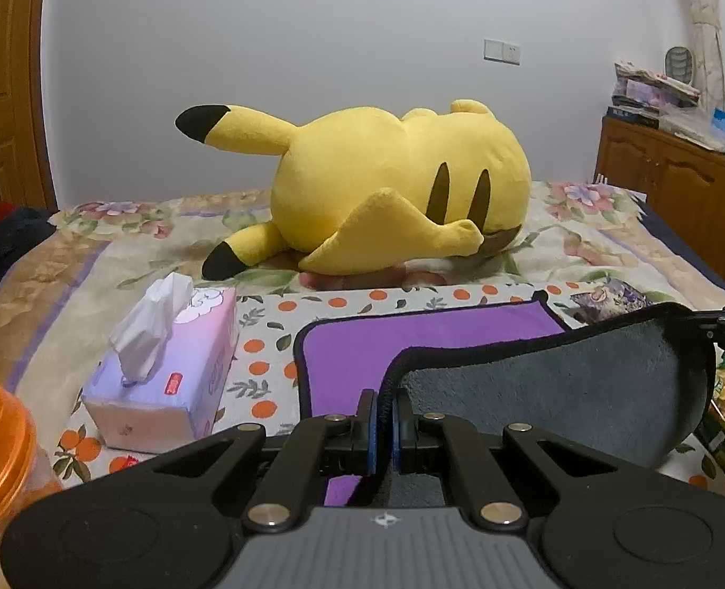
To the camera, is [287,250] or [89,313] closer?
[89,313]

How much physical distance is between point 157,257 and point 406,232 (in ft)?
1.34

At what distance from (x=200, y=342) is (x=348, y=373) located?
12.8 cm

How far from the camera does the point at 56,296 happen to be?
0.43 meters

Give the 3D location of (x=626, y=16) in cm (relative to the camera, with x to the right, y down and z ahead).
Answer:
(126.3, -140.2, 123.9)

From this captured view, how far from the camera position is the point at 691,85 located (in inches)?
47.01

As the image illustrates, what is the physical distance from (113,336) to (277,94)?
4.662ft

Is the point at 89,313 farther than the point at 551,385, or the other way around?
the point at 89,313

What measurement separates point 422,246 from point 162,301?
0.32m

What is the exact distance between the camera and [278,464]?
0.250 feet

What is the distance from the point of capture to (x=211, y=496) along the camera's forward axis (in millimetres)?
62

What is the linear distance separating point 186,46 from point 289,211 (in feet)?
4.10

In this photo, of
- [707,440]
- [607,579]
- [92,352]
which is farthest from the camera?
[92,352]

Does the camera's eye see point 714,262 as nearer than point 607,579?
No

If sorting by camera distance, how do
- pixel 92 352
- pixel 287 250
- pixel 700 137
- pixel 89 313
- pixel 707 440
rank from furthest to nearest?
pixel 700 137, pixel 287 250, pixel 89 313, pixel 92 352, pixel 707 440

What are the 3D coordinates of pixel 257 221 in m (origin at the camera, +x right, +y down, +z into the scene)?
(-0.196, -0.136, 0.710)

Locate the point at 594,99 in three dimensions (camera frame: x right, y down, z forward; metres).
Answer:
(1.091, -0.954, 1.476)

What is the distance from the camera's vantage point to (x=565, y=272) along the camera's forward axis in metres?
0.57

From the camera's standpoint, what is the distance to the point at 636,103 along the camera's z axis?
4.292 feet

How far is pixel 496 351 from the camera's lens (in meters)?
0.18

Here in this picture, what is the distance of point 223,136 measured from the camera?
462mm

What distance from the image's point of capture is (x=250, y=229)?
562 mm

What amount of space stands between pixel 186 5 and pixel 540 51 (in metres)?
1.48
